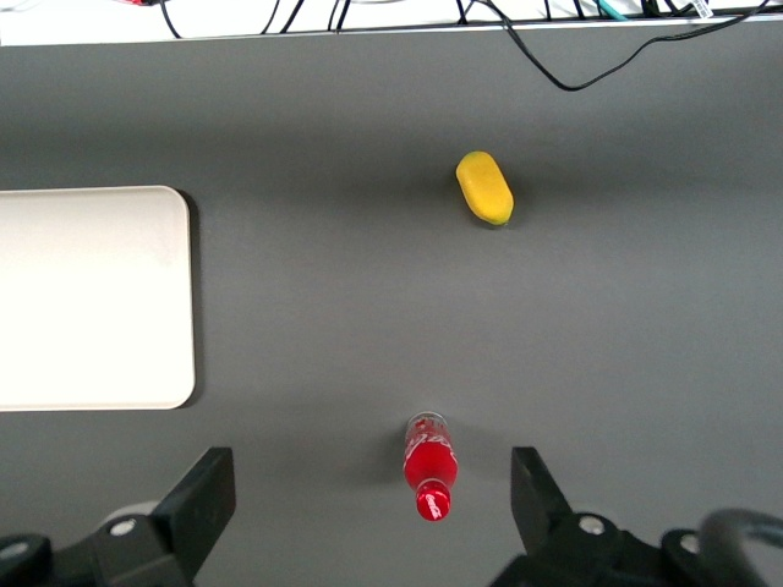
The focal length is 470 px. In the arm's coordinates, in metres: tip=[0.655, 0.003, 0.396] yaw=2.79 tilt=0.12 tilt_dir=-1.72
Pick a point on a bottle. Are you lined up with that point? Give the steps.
Bottle: at (431, 467)
Where the gripper would land: (400, 336)
Error right in the image ≈ 0.029 m
Error up in the image ≈ -0.101 m
Image right, in the arm's axes = (cos(yaw), sin(yaw)) = (cos(2.79), sin(2.79)) = (-0.939, 0.344)
Image up, in the arm's axes = (-sin(yaw), cos(yaw)) = (-0.344, -0.939)
Move = error right * image right + error up * image up = 0.029 * (-0.939, 0.344) + (-0.101) * (-0.344, -0.939) = (0.008, 0.105) m
Goal = tip + move = (0.655, 0.003) + (0.008, 0.105) = (0.663, 0.108) m
Distance to move = sqrt(0.008^2 + 0.105^2) = 0.105 m
Lined up (within 0.02 m)? 0.105 >= 0.02, so no
